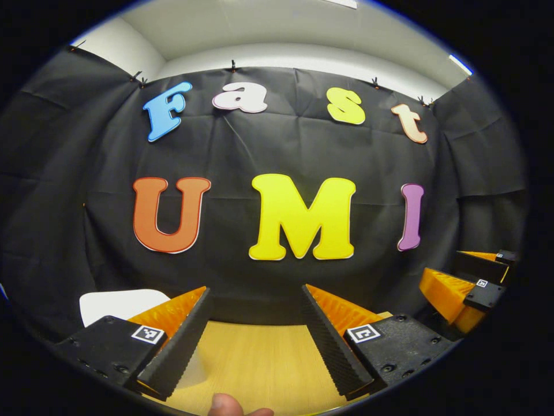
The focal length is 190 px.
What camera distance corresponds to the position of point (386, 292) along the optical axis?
23.60 inches

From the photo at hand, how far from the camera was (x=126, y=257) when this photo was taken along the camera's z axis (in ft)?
1.615

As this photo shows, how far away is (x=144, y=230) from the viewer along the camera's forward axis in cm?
51.6

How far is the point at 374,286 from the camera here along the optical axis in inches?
23.21

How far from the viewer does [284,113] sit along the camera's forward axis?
24.22 inches

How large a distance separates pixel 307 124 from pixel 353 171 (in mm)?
258

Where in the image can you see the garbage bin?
[120, 304]

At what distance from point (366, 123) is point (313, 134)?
28.6 centimetres

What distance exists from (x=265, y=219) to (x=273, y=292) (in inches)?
11.03

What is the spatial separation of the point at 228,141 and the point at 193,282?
22.17 inches

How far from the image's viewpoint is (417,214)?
1.971 ft

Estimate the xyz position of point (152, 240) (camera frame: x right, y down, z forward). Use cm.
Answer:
(-42.4, 12.5, 51.7)

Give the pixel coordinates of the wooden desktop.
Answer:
(261, 358)

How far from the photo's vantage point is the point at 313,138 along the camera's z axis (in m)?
0.614

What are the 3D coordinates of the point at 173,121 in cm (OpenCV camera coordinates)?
(-40.1, -40.0, 57.4)

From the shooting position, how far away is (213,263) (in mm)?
540

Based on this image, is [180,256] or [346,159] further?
[346,159]
